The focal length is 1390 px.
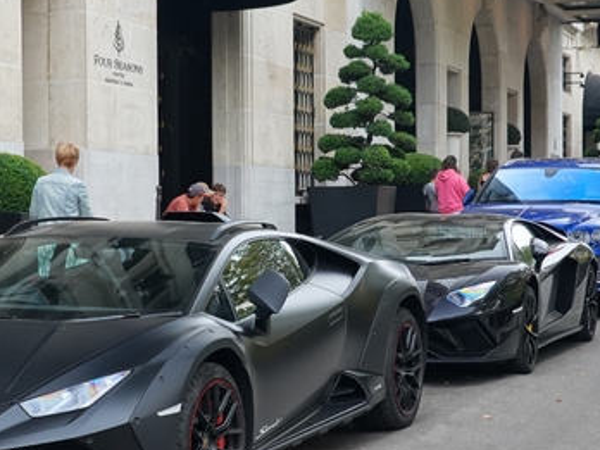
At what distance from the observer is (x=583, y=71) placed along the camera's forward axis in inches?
1933

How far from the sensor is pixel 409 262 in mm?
11260

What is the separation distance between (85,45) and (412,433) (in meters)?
9.44

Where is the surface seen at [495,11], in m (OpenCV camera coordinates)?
(4.93, -5.39, 35.52)

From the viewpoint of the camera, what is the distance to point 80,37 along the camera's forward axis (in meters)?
16.7

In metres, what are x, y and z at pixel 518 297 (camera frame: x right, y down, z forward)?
(1.68, 0.56, 10.81)

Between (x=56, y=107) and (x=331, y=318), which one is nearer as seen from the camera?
(x=331, y=318)

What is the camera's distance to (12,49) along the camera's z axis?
15162 mm

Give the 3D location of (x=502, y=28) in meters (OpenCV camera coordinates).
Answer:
(5.23, -5.08, 36.41)

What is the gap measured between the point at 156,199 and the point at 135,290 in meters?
11.8

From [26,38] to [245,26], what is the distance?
501 cm

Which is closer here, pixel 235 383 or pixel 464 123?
pixel 235 383

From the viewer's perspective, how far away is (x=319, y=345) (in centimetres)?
738

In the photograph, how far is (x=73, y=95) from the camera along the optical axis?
16.7m

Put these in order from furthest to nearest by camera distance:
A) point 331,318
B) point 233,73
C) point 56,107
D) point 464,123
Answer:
1. point 464,123
2. point 233,73
3. point 56,107
4. point 331,318

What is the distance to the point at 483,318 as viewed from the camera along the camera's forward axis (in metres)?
10.5

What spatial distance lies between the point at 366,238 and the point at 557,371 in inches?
76.4

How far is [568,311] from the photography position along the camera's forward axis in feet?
41.0

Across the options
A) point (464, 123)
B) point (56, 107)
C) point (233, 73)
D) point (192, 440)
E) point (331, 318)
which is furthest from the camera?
point (464, 123)

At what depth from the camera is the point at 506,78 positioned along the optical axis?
3721cm

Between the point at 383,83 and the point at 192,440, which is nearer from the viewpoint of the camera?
the point at 192,440

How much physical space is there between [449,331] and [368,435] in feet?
7.16

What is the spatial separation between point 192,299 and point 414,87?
24.8m
